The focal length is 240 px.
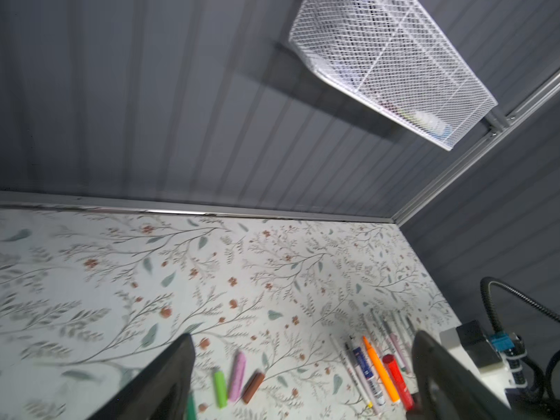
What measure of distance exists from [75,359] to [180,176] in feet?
0.975

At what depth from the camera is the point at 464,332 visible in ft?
0.785

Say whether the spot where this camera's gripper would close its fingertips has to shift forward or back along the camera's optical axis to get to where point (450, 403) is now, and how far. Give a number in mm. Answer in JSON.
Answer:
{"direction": "back", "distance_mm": 28}

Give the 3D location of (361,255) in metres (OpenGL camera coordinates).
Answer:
(0.247, -0.128, -0.685)

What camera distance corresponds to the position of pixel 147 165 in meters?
0.450

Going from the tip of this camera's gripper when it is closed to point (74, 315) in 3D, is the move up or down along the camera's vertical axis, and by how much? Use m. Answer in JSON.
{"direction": "down", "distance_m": 0.078}

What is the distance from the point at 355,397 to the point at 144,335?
372mm

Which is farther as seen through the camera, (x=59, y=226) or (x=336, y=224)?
(x=336, y=224)

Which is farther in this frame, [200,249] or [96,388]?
[200,249]

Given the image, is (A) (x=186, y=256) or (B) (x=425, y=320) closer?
(A) (x=186, y=256)

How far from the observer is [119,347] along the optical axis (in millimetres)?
332

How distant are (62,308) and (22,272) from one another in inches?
2.68

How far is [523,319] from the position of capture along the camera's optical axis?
0.624 meters

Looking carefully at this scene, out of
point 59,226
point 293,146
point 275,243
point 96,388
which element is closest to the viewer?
point 96,388

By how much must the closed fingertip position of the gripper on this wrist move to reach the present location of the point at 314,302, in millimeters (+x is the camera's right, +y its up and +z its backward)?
(69, -138, -418)

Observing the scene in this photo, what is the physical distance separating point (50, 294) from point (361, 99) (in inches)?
18.52

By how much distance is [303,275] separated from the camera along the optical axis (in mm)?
543

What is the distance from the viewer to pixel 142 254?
1.373 feet

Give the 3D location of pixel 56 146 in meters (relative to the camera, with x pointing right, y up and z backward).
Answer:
(-0.329, 0.088, -0.382)

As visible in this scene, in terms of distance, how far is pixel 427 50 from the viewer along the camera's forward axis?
27.8cm

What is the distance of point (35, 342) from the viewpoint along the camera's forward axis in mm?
304

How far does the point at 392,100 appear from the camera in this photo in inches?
13.06

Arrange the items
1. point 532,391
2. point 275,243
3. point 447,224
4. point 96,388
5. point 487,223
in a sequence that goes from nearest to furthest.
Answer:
point 532,391, point 96,388, point 275,243, point 487,223, point 447,224

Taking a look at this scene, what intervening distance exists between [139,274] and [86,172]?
0.616 ft

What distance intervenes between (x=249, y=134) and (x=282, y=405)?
1.421ft

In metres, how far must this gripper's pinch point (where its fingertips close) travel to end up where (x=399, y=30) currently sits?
0.316

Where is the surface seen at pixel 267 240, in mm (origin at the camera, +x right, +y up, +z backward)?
(-27, -67, -558)
